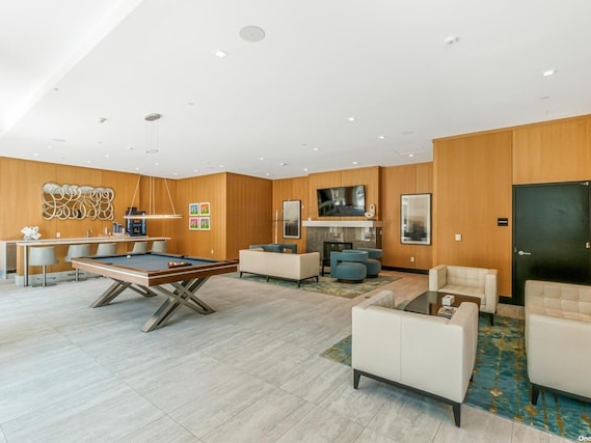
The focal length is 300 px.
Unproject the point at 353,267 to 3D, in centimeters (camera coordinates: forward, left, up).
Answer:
(711, -139, -110)

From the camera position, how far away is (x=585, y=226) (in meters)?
4.76

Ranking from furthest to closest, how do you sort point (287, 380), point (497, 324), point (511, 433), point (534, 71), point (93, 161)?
point (93, 161) → point (497, 324) → point (534, 71) → point (287, 380) → point (511, 433)

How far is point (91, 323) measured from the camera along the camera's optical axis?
173 inches

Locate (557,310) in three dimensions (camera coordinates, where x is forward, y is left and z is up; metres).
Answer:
(3.65, -3.19, -1.09)

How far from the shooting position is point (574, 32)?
9.12 ft

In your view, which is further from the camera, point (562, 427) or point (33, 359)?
point (33, 359)

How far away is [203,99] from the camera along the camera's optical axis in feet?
14.0

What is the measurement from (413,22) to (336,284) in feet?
17.9

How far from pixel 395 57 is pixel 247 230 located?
8784 millimetres

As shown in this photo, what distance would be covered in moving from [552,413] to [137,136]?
23.8 ft

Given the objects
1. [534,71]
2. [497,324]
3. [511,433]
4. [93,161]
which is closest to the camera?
[511,433]

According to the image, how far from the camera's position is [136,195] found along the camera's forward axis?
34.9 feet

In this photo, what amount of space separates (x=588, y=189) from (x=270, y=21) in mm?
5449

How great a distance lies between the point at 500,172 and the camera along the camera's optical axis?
5488 millimetres

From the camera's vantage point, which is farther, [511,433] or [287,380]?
[287,380]

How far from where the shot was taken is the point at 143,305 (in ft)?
17.4

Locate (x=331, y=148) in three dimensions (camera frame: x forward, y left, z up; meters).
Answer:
(7.22, -0.88, 1.76)

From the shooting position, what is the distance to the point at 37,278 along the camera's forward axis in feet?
24.3

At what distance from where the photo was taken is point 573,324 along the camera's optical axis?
228cm

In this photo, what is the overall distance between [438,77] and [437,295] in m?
2.90

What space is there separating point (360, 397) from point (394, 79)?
3.52m
